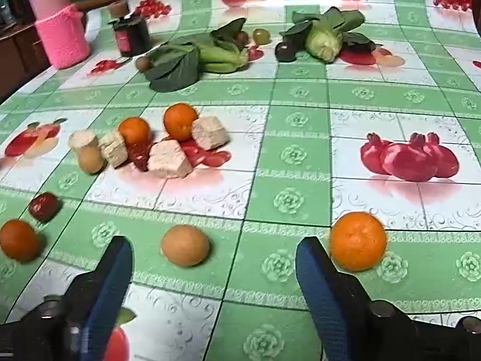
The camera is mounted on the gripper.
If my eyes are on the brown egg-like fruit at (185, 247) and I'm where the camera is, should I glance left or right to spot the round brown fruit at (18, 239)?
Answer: Left
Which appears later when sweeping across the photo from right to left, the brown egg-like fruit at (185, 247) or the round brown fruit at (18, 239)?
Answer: The round brown fruit
